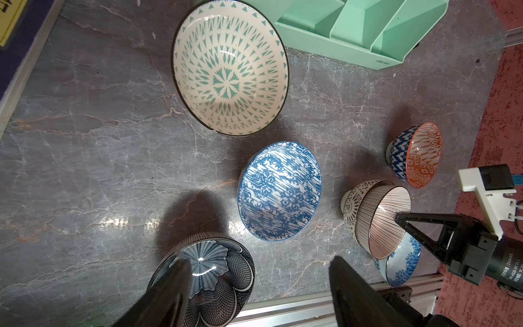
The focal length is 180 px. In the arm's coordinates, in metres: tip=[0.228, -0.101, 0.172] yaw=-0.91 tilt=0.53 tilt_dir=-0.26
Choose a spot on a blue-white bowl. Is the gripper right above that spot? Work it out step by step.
Blue-white bowl: pixel (280, 179)
Going straight down, the gripper lands at: (206, 184)
Gap right in the picture ~ 0.105 m
Gap up in the picture ~ -0.003 m
Picture right, in the arm's axes = (cos(yaw), sin(yaw)) = (cos(-0.91), sin(-0.91)) = (0.614, -0.790)
Picture up, in the arm's axes = (-sin(yaw), cos(yaw)) = (0.790, 0.614)
Move = gap right * picture right + gap up * picture up = 0.105 * (0.614, -0.790) + (-0.003) * (0.790, 0.614) = (0.062, -0.085) m
New position = tip + move = (0.228, -0.101) + (0.062, -0.085) = (0.290, -0.186) m
Distance to move = sqrt(0.062**2 + (-0.085)**2) = 0.105 m
Lined up (within 0.02 m)? 0.105 >= 0.02, so no
